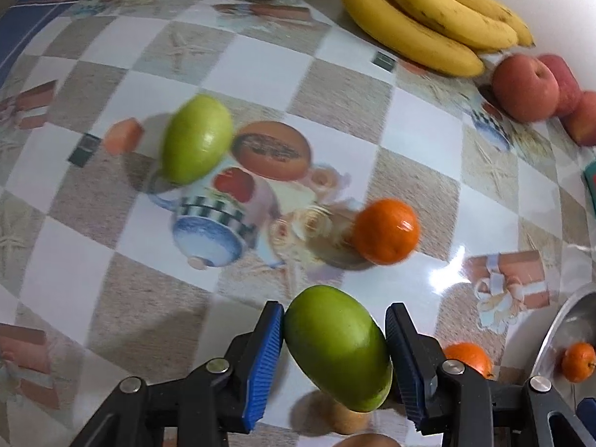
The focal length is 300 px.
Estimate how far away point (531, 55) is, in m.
0.281
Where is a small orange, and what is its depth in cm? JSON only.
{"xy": [387, 230], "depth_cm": 15.0}
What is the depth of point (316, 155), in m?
0.187
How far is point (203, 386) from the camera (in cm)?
6.5
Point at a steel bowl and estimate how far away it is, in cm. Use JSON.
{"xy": [581, 321], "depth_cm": 20.7}
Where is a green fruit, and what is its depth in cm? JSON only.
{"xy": [335, 341], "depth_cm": 10.1}
